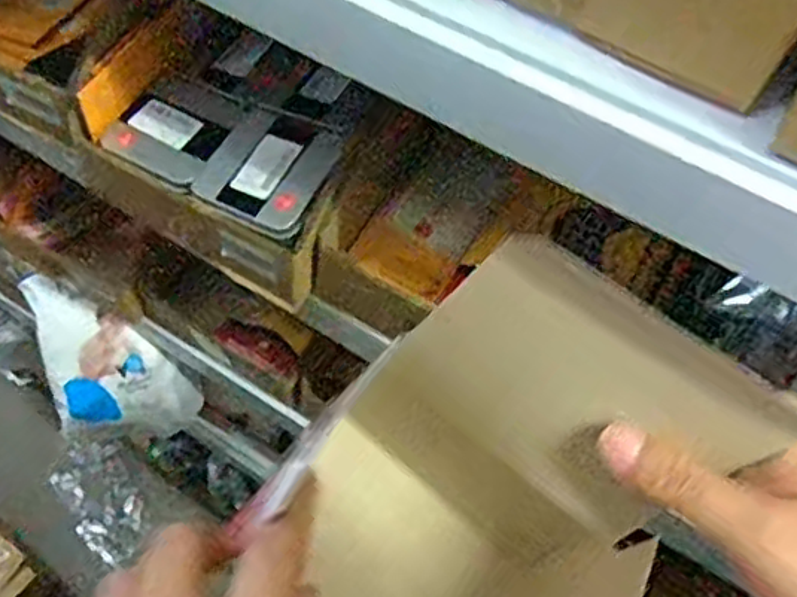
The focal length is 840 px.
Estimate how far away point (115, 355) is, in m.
0.994
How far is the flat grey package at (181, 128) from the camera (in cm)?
62.0
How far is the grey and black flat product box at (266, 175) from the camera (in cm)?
58.7
